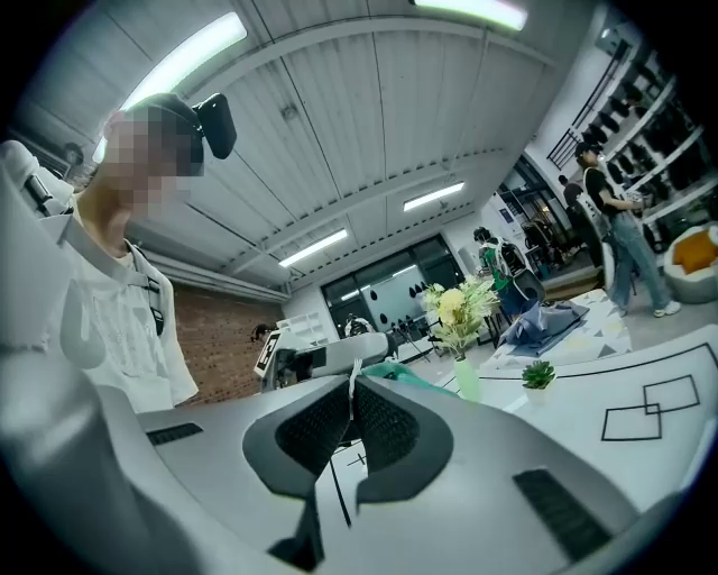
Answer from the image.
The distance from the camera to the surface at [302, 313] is three hundred ninety-six centimetres.
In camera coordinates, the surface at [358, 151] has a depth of one hundred fifty-nine centimetres.
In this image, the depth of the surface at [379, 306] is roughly three hundred ninety centimetres.
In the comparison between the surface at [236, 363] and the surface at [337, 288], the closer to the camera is the surface at [236, 363].
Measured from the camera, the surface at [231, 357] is two hundred twenty-two centimetres away.
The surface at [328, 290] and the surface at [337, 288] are twenty-three centimetres apart.
